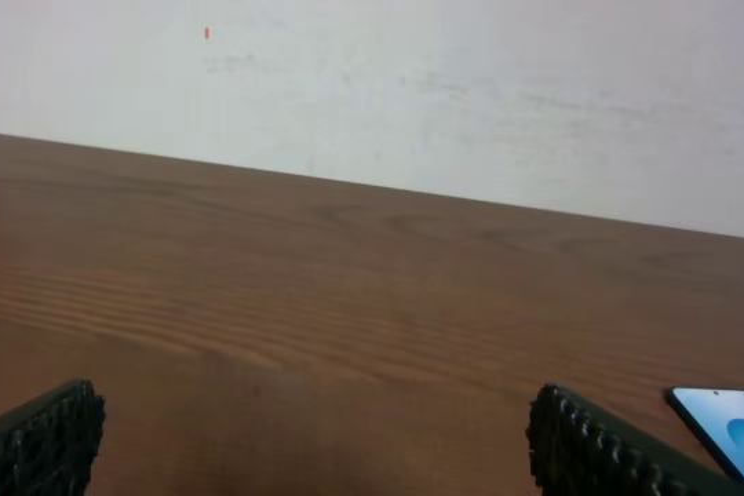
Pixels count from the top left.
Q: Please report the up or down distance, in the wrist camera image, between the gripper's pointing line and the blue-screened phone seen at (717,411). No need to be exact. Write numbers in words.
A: down: one hundred seventy millimetres
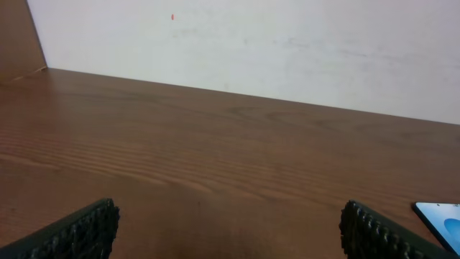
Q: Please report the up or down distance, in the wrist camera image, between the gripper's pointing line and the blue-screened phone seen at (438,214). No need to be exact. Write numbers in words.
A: down: one hundred seventy millimetres
